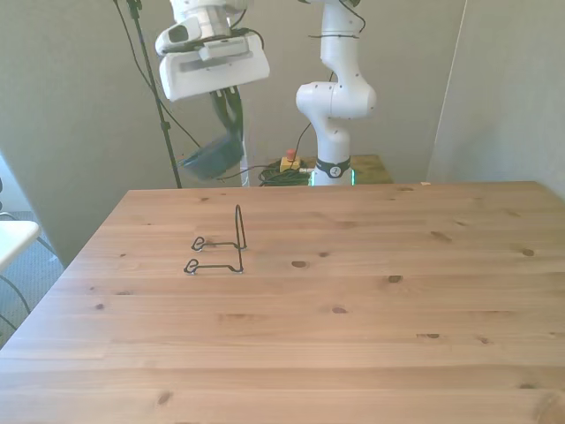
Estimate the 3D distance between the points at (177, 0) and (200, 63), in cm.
9.9
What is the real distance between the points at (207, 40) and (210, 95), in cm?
9.0
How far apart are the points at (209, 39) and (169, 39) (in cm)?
6.7
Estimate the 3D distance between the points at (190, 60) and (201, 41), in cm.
3.7
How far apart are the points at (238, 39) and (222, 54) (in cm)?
4.2
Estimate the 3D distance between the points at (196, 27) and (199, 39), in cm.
1.8
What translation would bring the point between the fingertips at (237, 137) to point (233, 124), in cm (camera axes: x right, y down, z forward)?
-0.4, -2.1, -1.8
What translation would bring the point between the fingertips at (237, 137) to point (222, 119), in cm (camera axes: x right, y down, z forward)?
-2.4, -2.9, -1.6
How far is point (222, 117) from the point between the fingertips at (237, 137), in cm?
4.6
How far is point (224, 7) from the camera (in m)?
0.637
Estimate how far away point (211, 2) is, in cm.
56.8
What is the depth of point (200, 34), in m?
0.569
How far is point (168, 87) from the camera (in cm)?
57.3
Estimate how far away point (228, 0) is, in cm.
61.8
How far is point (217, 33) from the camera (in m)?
0.578
